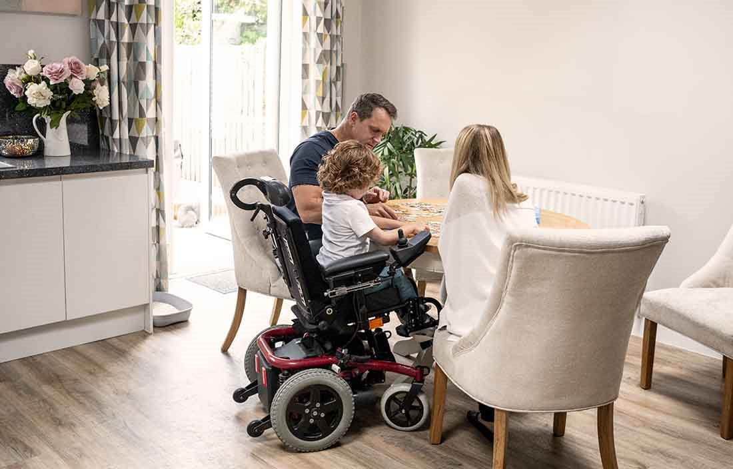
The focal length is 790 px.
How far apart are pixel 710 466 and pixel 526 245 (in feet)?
4.42

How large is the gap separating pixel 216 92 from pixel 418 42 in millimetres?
1513

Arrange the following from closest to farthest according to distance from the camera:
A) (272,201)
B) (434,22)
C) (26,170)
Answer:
(272,201), (26,170), (434,22)

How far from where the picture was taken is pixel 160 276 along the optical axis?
14.6ft

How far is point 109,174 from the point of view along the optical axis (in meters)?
3.70

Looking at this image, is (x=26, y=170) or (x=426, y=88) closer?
(x=26, y=170)

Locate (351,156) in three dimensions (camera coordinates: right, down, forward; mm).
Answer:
(-54, -280, 2803)

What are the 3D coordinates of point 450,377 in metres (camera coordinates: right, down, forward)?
(0.28, 0.47, 2.59)

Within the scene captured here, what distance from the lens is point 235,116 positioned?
18.7ft

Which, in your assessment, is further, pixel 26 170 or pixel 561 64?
pixel 561 64

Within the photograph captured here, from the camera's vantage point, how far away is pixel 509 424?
123 inches

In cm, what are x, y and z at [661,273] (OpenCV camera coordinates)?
(154, 20, 410)

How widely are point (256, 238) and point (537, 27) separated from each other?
2141 mm

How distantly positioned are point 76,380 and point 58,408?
276 millimetres

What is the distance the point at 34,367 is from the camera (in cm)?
351

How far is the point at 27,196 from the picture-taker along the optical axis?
345 cm

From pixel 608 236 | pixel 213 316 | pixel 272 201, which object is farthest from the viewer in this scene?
pixel 213 316

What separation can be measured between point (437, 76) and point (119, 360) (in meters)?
2.71

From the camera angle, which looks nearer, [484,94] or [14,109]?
[14,109]

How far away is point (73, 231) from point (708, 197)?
3.05 meters

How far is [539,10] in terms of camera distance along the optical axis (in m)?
4.46

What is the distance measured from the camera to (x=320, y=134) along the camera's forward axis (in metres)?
3.38

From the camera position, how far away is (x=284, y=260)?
289 centimetres
